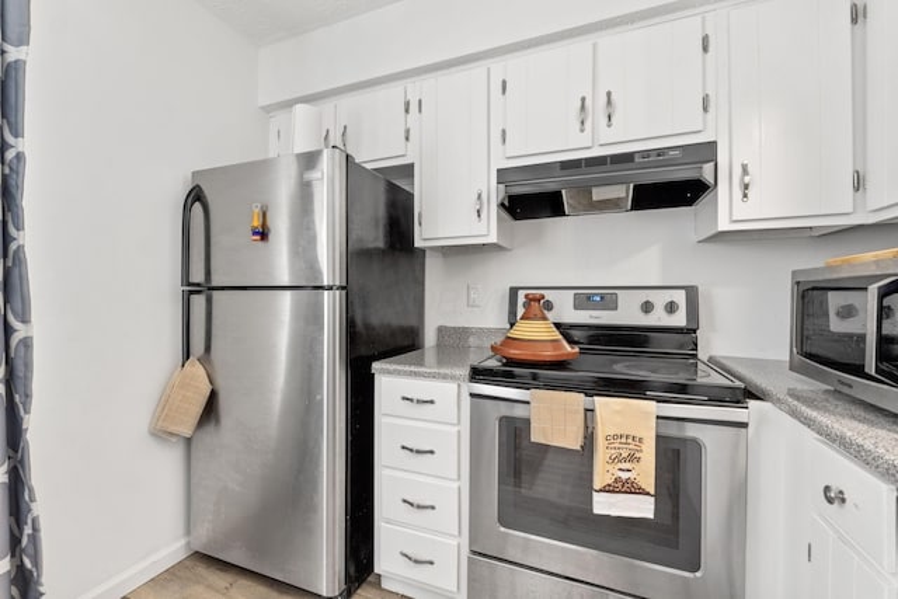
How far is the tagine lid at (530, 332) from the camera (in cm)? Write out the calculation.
Opposite edges: (491, 350), (578, 350)
True span ≈ 32.1 cm
Span in the image = 578 − 491 = 87 px
Focal length ≈ 410 px
Depth = focal length × true span ÷ span in the image = 410 × 32.1 ÷ 87 = 151.3 cm
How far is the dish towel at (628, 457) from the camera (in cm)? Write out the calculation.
Opposite edges: (627, 399), (623, 517)
True span ≈ 34.9 cm
Span in the image = √((627 − 623)² + (517 − 399)²) = 118 px
Depth = focal length × true span ÷ span in the image = 410 × 34.9 ÷ 118 = 121.3 cm
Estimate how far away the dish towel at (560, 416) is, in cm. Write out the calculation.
Opposite edges: (557, 391), (557, 447)
True span ≈ 17.4 cm
Span in the image = 447 − 391 = 56 px
Depth = focal length × true span ÷ span in the image = 410 × 17.4 ÷ 56 = 127.4 cm
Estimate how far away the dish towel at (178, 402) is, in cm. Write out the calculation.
Opposite edges: (201, 359), (166, 436)
True span ≈ 33.9 cm
Span in the image = √((201 − 166)² + (436 − 359)²) = 85 px
Depth = focal length × true span ÷ span in the image = 410 × 33.9 ÷ 85 = 163.5 cm
